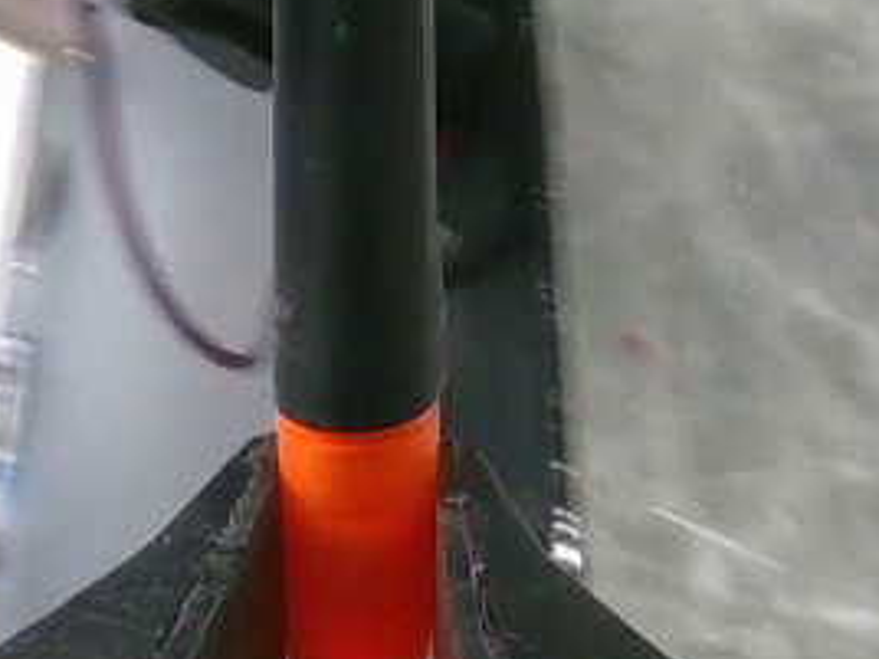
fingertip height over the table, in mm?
196 millimeters

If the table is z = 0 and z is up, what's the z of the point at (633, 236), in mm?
0 millimeters

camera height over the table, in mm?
279 millimeters

